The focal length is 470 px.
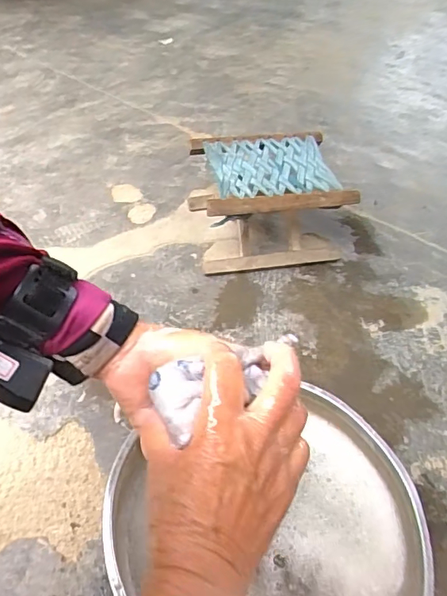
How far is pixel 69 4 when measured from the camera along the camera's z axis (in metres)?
2.318

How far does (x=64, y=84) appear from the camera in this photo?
154.4 centimetres

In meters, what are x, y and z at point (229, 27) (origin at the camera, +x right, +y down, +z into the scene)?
(0.025, -1.139, 1.990)

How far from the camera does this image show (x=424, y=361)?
82.7 cm

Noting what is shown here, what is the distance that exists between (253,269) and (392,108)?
91.3 cm

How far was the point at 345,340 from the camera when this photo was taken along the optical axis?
851 millimetres

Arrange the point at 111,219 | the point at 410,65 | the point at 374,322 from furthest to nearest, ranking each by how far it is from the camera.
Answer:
the point at 410,65 → the point at 111,219 → the point at 374,322

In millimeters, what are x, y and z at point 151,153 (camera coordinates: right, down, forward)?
(-188, -380, 1241)

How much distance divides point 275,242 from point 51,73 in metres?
1.096

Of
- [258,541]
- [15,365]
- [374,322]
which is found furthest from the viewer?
[374,322]

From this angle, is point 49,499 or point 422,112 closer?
point 49,499

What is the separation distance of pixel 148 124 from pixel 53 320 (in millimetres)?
1162

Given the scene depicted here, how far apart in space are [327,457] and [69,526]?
0.359 metres

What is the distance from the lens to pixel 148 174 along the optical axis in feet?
3.864

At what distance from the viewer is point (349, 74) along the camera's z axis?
65.87 inches

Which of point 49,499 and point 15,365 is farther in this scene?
point 49,499

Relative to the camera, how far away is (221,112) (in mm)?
1417

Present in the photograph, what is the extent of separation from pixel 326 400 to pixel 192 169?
77.2 cm

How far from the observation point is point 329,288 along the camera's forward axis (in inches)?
37.05

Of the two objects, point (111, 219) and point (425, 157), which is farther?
point (425, 157)

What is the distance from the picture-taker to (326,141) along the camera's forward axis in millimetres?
1339

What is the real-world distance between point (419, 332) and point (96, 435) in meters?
0.593

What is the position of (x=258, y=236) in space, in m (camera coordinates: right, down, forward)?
(0.077, -0.135, 1.036)
